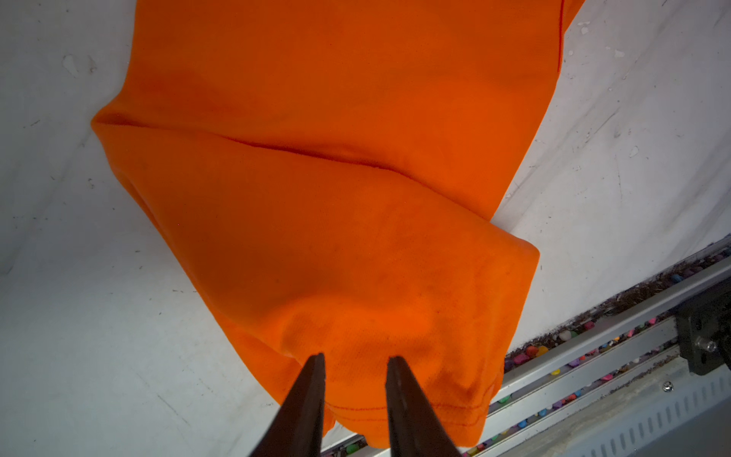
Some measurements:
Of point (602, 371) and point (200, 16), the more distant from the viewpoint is point (602, 371).
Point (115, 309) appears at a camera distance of 16.5 centimetres.
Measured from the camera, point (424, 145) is 17.3 centimetres away.
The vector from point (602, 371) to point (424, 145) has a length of 26.7 centimetres.
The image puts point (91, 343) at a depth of 16.6 centimetres.
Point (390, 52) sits 15.8 centimetres from the camera.
